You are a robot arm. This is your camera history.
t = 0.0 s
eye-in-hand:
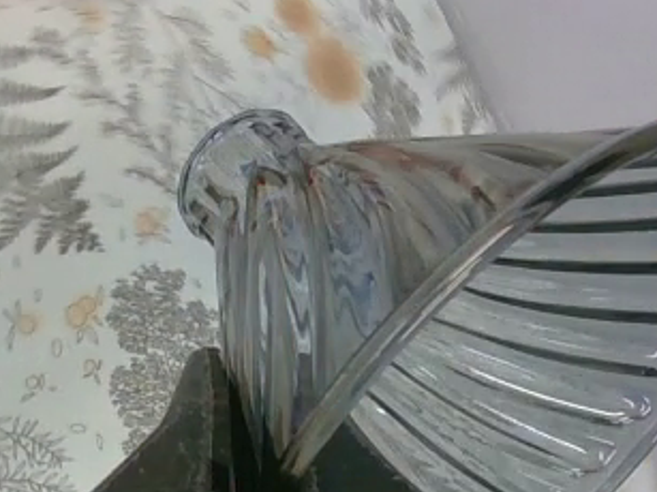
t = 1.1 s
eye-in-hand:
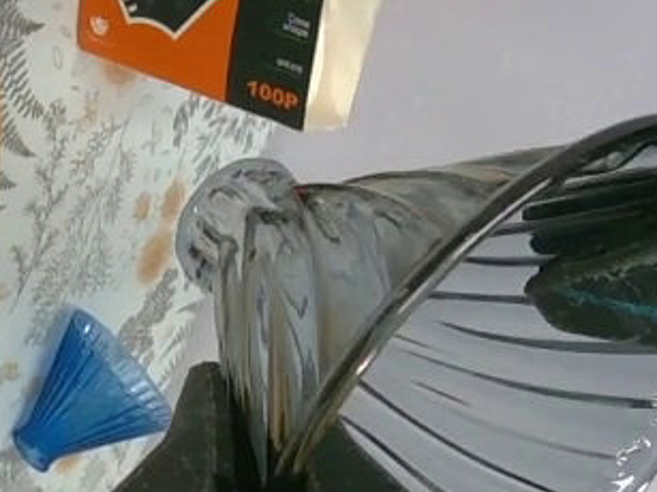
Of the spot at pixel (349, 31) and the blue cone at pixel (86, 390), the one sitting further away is the blue cone at pixel (86, 390).
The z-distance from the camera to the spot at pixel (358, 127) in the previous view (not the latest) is 51.9cm.
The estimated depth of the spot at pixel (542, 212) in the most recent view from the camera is 15.0cm.
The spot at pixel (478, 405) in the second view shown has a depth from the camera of 16.8cm.
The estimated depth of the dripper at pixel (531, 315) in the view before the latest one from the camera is 16.1cm.
